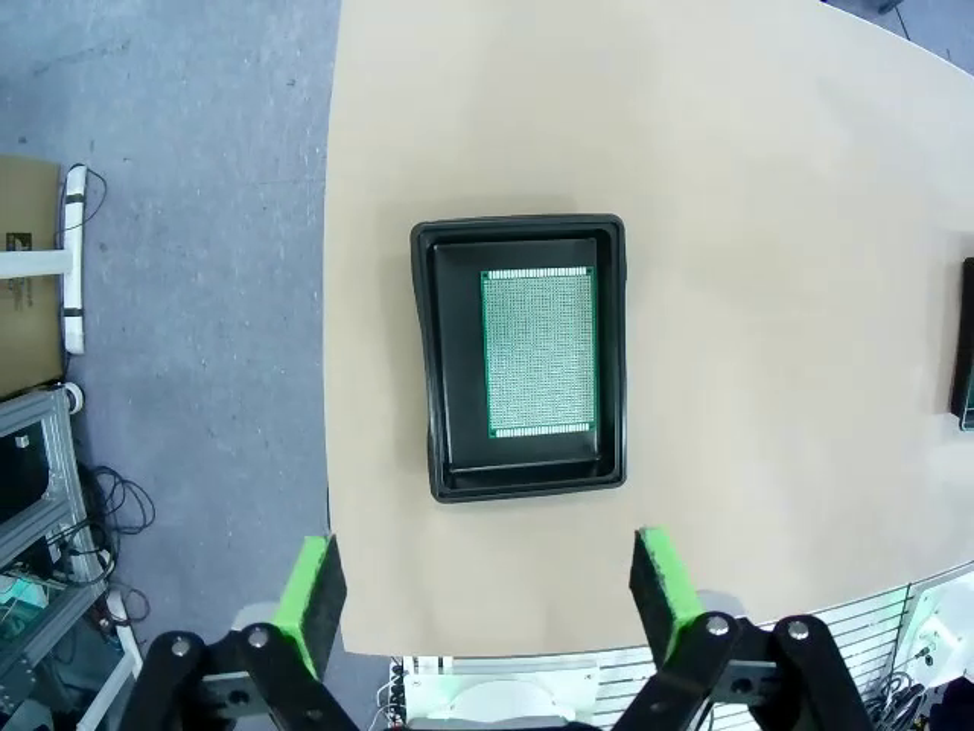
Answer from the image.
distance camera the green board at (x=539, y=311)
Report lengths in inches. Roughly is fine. approximately 15 in
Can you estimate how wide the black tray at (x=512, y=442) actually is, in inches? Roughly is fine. approximately 5 in
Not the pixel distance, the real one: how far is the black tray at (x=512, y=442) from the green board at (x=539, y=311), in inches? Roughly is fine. approximately 4 in
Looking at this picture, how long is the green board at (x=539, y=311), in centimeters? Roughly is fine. approximately 12 cm
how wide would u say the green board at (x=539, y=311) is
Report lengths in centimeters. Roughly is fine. approximately 8 cm
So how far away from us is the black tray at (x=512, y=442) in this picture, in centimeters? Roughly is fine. approximately 40 cm
